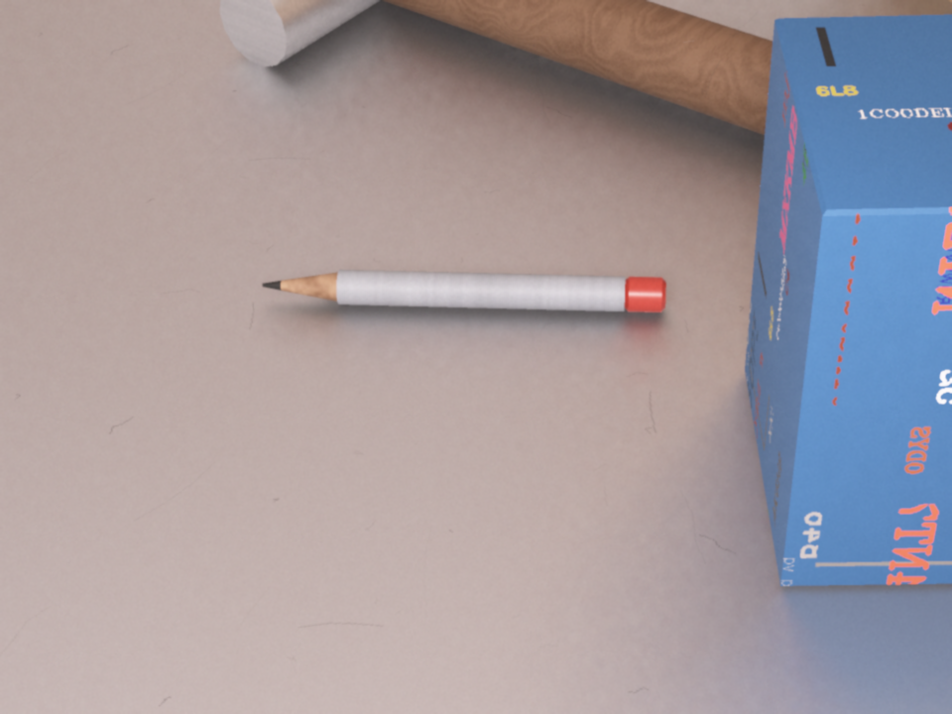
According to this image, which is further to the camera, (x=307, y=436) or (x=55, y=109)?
(x=55, y=109)

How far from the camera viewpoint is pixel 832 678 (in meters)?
0.351

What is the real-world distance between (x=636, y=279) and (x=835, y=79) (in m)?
0.105

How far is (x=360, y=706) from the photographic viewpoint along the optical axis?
34.9 centimetres

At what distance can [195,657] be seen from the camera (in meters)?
0.360

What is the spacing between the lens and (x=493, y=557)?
379 millimetres

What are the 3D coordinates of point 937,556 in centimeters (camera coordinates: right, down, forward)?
(9.3, 4.0, 36.4)

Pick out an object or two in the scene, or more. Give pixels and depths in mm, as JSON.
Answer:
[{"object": "pen", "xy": [483, 290], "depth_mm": 440}]

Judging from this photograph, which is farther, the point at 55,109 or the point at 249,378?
the point at 55,109

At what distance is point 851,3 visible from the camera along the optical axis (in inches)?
22.01

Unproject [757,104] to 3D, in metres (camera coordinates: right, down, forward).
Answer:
(0.076, -0.068, 0.487)

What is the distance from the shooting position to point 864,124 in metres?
0.332

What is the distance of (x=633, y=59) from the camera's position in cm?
50.6

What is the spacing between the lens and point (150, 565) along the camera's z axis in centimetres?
38.0

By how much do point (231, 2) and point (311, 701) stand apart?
25.4cm

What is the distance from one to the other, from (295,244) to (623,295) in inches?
3.54

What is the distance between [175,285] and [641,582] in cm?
15.3

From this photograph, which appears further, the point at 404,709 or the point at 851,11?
the point at 851,11
